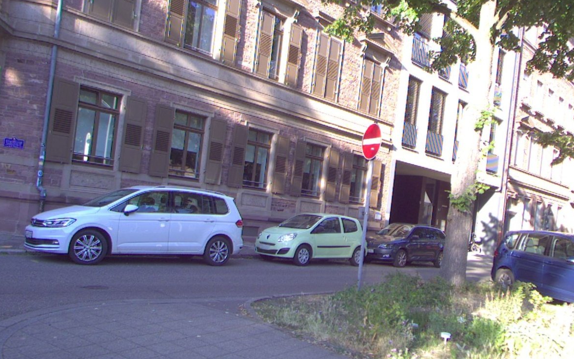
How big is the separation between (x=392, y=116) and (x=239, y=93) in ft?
27.0

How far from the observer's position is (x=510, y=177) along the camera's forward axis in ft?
96.2

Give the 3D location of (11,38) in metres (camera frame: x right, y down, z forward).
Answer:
(-6.55, -3.23, 12.35)

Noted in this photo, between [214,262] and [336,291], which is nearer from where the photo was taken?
[336,291]

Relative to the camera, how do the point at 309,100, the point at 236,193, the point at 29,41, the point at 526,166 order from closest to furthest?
the point at 29,41
the point at 236,193
the point at 309,100
the point at 526,166

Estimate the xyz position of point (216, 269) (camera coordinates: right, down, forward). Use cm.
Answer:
(-155, 192, 1078)

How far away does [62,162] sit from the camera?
12722mm

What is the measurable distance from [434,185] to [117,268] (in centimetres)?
2320

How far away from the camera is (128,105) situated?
1377 centimetres

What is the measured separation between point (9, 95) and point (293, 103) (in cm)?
877

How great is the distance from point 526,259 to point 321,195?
30.5ft

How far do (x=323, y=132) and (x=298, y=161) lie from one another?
1725mm

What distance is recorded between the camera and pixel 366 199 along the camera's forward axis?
20528 millimetres

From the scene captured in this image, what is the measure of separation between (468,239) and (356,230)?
565cm

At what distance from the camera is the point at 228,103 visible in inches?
624

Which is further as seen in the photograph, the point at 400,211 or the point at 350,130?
the point at 400,211

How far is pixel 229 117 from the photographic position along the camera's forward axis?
16.0m

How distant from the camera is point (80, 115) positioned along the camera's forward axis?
13.8 meters

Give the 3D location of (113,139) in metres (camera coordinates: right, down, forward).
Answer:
(-4.72, -1.04, 13.76)

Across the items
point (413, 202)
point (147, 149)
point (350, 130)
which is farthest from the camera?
point (413, 202)

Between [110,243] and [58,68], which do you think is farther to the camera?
[58,68]

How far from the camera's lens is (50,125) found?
1249 centimetres

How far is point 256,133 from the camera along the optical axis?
56.8ft
